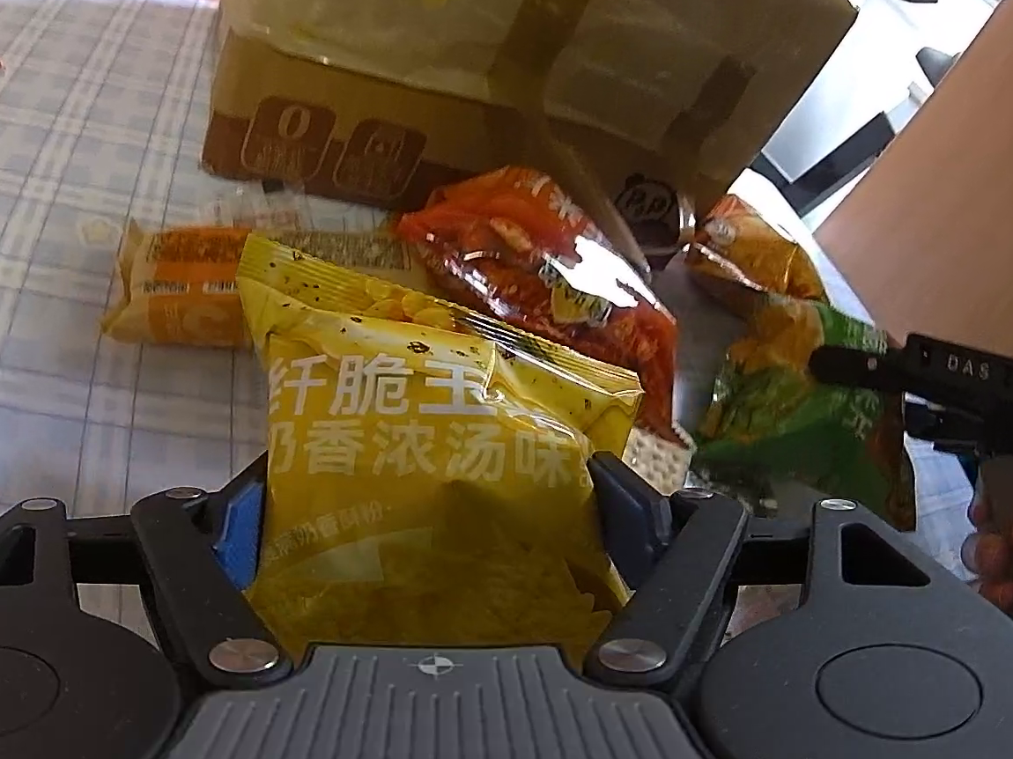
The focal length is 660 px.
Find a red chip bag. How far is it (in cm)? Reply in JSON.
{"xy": [505, 237], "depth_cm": 22.2}
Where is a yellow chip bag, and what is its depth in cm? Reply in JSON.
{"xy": [432, 439], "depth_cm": 11.6}
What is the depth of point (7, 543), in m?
0.07
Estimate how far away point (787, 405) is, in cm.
28.7
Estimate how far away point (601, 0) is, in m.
0.25
